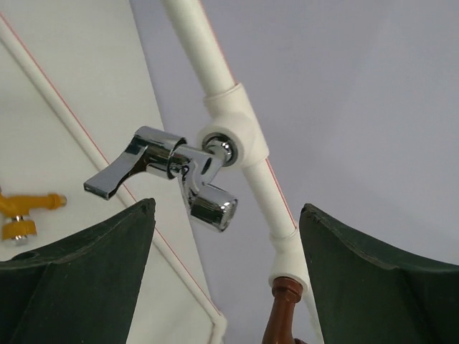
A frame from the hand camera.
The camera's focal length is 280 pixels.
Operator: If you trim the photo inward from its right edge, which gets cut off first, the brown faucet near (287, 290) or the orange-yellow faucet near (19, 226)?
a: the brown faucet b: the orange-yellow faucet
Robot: a: the brown faucet
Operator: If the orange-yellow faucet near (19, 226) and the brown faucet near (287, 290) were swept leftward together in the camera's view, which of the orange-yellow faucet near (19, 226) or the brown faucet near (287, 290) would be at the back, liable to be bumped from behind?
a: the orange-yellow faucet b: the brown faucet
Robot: b: the brown faucet
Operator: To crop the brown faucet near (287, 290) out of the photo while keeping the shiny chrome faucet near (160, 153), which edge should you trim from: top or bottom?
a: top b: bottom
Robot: b: bottom
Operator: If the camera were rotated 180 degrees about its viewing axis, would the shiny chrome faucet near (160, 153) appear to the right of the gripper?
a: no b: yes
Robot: b: yes
